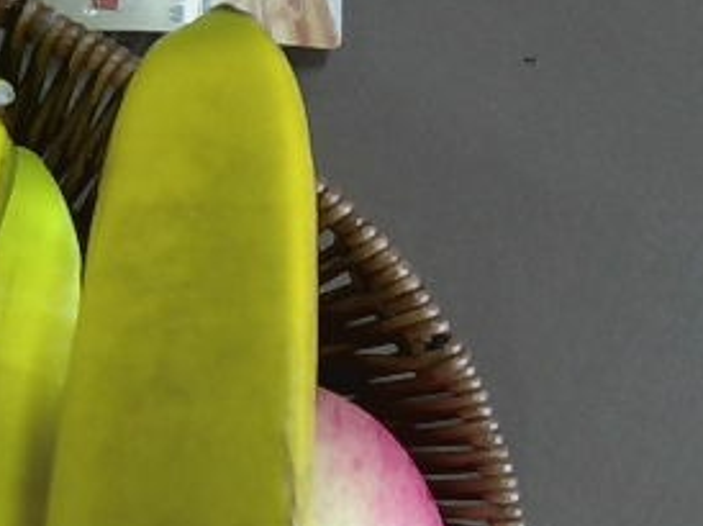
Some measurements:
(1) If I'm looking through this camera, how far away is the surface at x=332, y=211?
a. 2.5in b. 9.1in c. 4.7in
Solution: b. 9.1in
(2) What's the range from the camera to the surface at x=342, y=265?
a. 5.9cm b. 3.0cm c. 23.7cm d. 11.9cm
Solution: c. 23.7cm
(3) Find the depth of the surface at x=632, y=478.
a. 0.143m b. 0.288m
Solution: b. 0.288m
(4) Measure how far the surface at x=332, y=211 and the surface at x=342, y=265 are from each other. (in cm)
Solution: 1.2cm
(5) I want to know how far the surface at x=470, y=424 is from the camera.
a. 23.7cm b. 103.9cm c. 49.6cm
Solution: a. 23.7cm
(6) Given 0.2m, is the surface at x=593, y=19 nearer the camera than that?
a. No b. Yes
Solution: a. No
